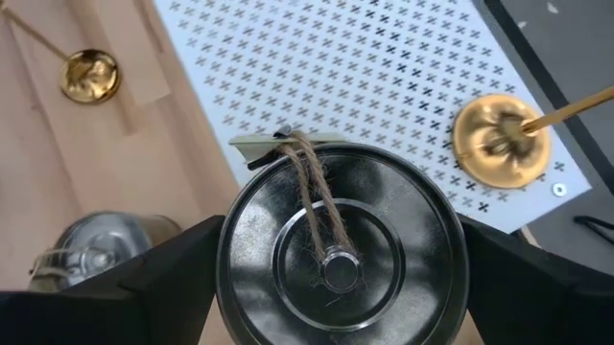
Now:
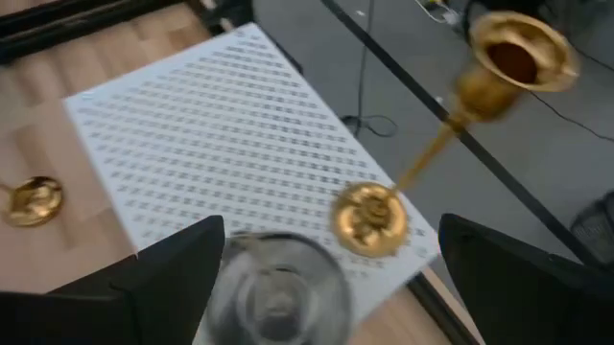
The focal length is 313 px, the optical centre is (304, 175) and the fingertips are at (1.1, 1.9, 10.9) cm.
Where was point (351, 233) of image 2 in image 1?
[474, 155]
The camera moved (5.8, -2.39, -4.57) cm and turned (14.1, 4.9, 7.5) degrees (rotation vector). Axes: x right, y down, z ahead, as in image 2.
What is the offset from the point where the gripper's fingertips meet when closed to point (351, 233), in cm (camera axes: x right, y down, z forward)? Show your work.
In image 1: (474, 155)
Lens distortion: small
Without the rotation = (474, 155) rotated by (-14.1, -4.9, -7.5) degrees = (443, 212)
Parallax in x = 443 - 351 = 92 px
Pixels from centre = 443 - 304 = 139 px
Depth = (focal length · move right - pixels from centre · move ahead) / parallax = (313 · 5.8 - 139 · (-4.57)) / 92 = (1815.4 - (-635.23)) / 92 = 2450.63 / 92 = 26.6 cm
Right of the camera = (x - centre x) · depth / focal length = (351 - 304) · 26.6 / 313 = 4.0 cm
Down from the camera = (y - centre y) · depth / focal length = (233 - 175) · 26.6 / 313 = 4.9 cm
Offset = (right, down, depth) - fingertips = (4.0, 4.9, 26.6) - (1.1, 1.9, 10.9) = (2.9, 3.0, 15.7) cm
Between the fingers? no
